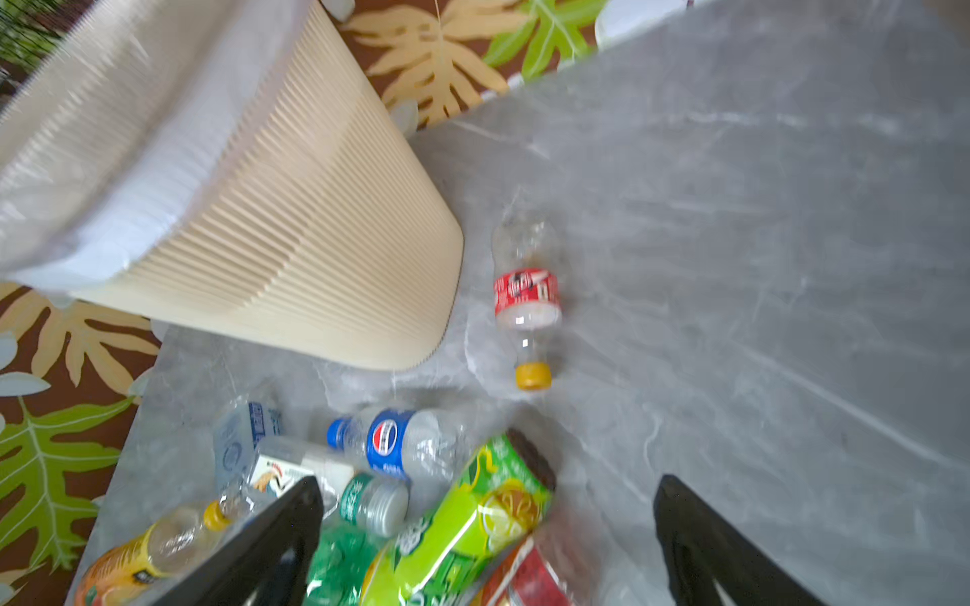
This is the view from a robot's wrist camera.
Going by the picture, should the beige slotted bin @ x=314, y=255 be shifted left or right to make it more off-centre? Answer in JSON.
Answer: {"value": "left"}
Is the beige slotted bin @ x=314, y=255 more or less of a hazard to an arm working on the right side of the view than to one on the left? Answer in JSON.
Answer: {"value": "less"}
